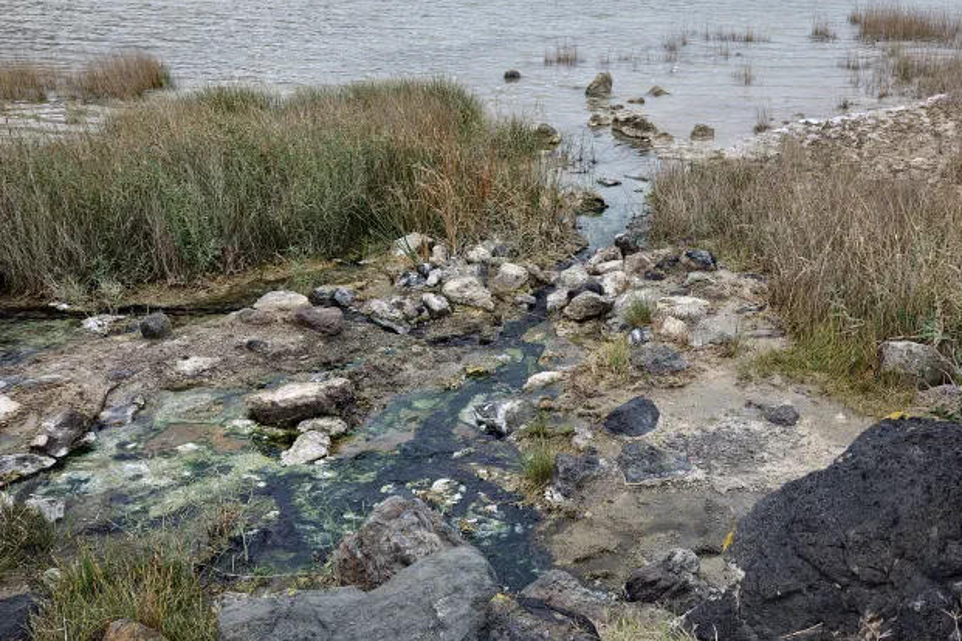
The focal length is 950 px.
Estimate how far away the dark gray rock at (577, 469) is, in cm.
556.2
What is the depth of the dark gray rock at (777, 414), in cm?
596.1
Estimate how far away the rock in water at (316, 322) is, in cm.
760.4
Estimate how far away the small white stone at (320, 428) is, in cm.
613.7
